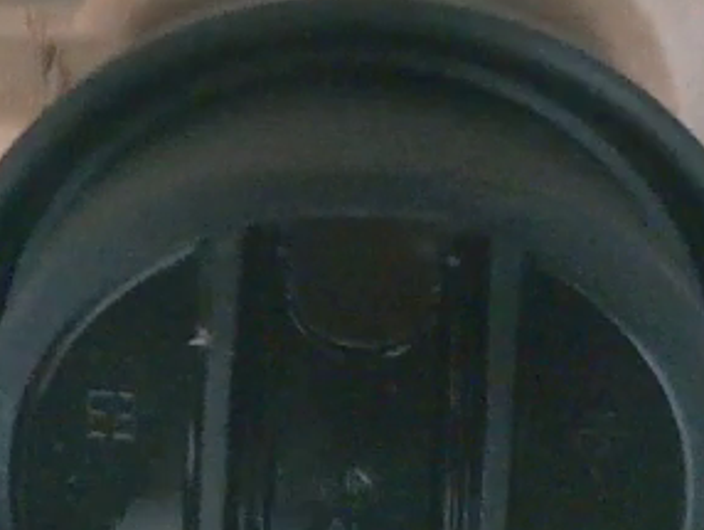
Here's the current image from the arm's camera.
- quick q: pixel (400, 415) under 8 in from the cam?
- yes
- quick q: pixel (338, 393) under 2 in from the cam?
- no
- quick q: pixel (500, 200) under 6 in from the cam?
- yes
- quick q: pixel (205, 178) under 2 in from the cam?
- no
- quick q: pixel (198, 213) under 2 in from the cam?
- no
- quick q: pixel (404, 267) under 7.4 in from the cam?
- yes
